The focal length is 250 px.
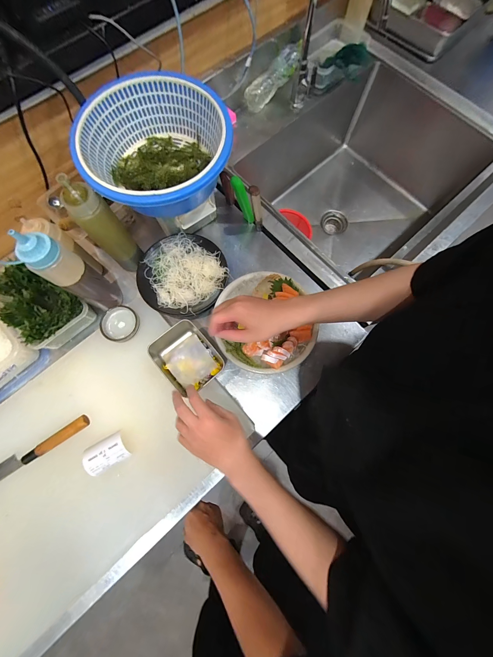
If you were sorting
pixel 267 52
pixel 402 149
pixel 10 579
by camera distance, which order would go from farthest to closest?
pixel 402 149 > pixel 267 52 > pixel 10 579

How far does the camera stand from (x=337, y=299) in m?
0.38

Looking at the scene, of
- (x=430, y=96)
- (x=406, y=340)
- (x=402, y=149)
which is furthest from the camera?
(x=402, y=149)

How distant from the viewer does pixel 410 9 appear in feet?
2.50

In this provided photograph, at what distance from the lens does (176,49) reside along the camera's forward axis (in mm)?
532

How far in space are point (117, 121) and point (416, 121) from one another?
3.356 feet

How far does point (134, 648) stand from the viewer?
1.07 m

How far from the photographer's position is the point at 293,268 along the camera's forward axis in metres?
0.63

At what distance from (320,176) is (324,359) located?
34.15 inches

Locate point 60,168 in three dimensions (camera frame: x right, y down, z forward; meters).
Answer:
(-0.430, -0.370, 0.580)

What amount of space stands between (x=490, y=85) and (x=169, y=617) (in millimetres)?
2451

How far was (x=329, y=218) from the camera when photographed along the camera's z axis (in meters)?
1.01

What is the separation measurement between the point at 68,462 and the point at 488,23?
6.057 ft

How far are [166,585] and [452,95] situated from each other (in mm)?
2136

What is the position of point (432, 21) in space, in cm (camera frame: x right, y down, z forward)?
(55.4, -91.5, 74.7)

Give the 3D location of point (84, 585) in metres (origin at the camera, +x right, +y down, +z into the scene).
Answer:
(-0.297, 0.471, 0.459)

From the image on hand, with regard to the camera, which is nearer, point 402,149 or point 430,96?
point 430,96

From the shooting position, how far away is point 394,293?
0.37 metres

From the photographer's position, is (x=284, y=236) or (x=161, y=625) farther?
(x=161, y=625)

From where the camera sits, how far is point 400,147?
3.272ft

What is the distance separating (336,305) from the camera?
1.249 feet

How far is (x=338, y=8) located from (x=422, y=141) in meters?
0.51

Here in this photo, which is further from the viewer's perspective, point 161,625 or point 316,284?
point 161,625
